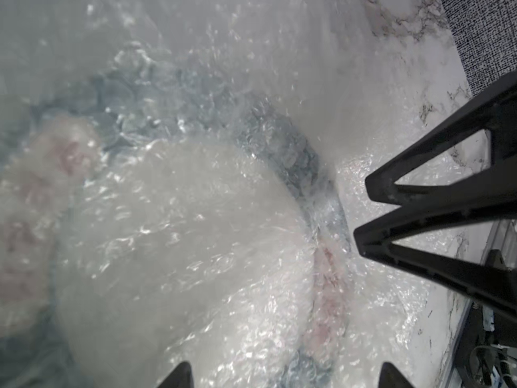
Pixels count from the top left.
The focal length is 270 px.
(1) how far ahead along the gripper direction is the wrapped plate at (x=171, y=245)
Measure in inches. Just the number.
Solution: 2.0
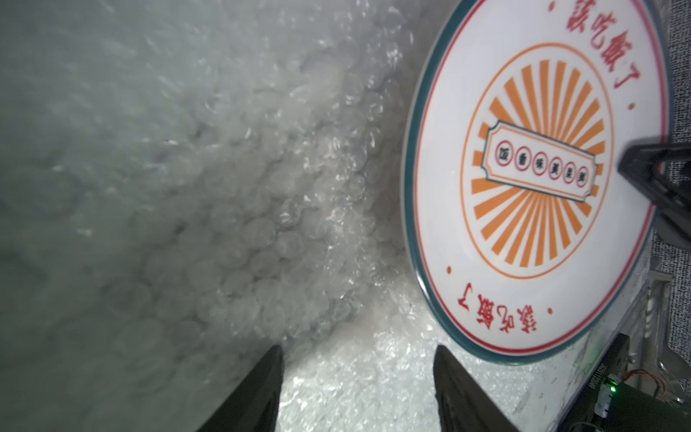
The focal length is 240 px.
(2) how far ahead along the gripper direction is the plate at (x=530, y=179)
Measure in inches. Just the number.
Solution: 2.1
